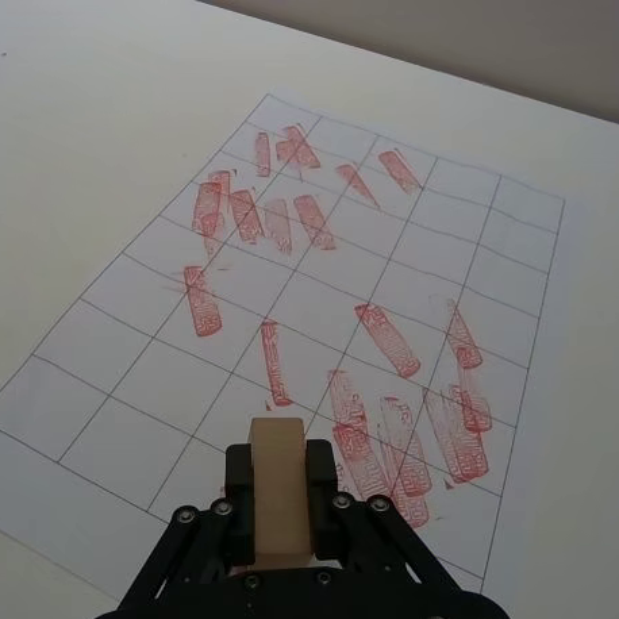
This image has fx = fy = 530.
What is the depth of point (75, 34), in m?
0.358
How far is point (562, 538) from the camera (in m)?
0.201
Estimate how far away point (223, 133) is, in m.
0.313
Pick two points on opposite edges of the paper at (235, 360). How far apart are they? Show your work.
Physical size ≈ 20.2 cm
Edge pixels: (73, 304), (509, 455)
Size in pixels = √((509 - 73)² + (455 - 304)²) = 461 px
